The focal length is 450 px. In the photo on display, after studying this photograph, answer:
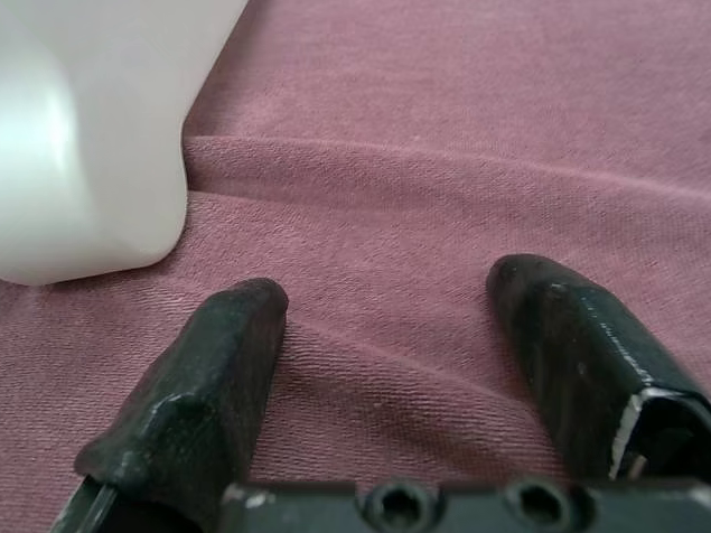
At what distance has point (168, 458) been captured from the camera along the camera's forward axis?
0.056 metres

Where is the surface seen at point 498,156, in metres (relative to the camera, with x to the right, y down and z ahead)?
(0.041, -0.032, 0.130)

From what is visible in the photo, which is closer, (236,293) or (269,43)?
(236,293)

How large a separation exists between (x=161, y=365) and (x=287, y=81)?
13.5 centimetres

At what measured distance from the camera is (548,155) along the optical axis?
131 mm

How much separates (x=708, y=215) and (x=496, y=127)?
61mm

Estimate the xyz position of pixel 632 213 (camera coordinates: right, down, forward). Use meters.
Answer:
(0.068, -0.013, 0.110)

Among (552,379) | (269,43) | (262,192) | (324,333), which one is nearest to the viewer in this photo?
(552,379)

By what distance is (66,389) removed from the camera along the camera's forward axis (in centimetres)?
10.1

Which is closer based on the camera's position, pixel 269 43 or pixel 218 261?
pixel 218 261

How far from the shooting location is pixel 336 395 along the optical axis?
0.091 meters

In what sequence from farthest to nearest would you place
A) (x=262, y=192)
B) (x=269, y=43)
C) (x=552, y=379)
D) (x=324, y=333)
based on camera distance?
(x=269, y=43) > (x=262, y=192) > (x=324, y=333) > (x=552, y=379)

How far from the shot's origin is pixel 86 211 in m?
0.101

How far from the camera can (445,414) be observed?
0.084 metres

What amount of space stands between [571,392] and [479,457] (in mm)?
22

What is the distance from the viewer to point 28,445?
9.4cm

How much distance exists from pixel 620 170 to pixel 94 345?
14.4 centimetres

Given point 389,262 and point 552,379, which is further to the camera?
point 389,262

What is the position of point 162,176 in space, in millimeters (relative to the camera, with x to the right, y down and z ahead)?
(-52, -24, 121)

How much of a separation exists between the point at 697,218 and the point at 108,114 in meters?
0.143

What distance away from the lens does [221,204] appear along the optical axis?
13.1 centimetres

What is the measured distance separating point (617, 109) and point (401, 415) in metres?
0.121

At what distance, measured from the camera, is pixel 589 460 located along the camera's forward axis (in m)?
0.068
